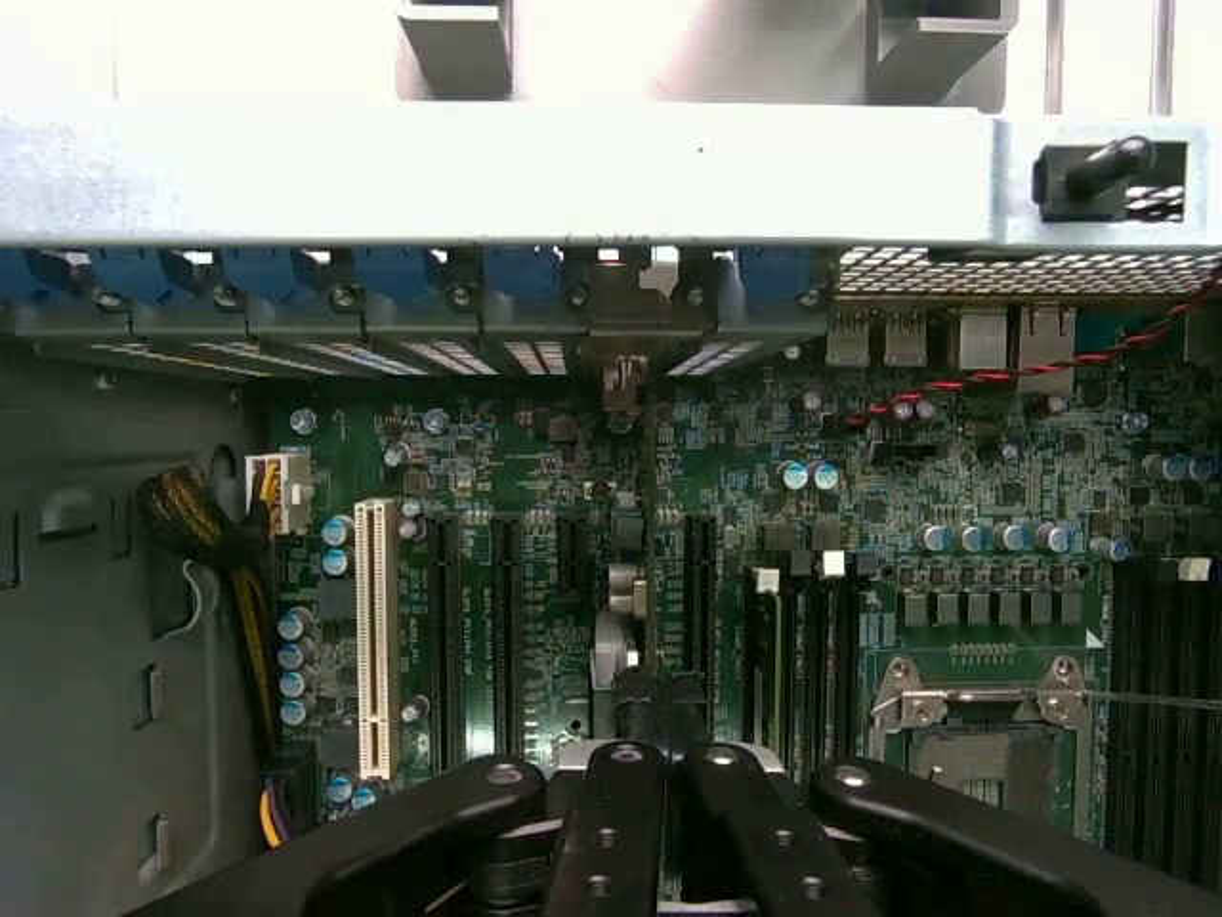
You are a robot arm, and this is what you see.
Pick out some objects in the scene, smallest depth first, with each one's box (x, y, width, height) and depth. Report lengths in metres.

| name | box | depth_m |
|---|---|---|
| blue plastic clip | [88, 248, 109, 58] | 0.118 |
| blue plastic clip | [220, 248, 101, 56] | 0.119 |
| blue plastic clip | [353, 246, 86, 56] | 0.120 |
| blue plastic clip | [483, 246, 78, 54] | 0.120 |
| black cable bundle | [137, 466, 142, 296] | 0.170 |
| white expansion slot | [353, 499, 48, 280] | 0.228 |
| silver cylindrical capacitor | [321, 514, 34, 32] | 0.234 |
| silver cylindrical capacitor | [321, 546, 32, 31] | 0.234 |
| silver cylindrical capacitor | [279, 693, 38, 35] | 0.235 |
| silver cylindrical capacitor | [277, 636, 38, 35] | 0.235 |
| silver cylindrical capacitor | [277, 606, 38, 36] | 0.235 |
| black memory slot | [684, 514, 32, 200] | 0.236 |
| silver cylindrical capacitor | [951, 523, 34, 31] | 0.238 |
| black memory slot | [491, 514, 34, 243] | 0.238 |
| silver cylindrical capacitor | [1035, 522, 36, 32] | 0.239 |
| silver cylindrical capacitor | [915, 523, 34, 29] | 0.239 |
| silver cylindrical capacitor | [991, 523, 38, 29] | 0.239 |
| black memory slot | [428, 514, 38, 258] | 0.242 |
| silver cylindrical capacitor | [1090, 537, 42, 25] | 0.245 |

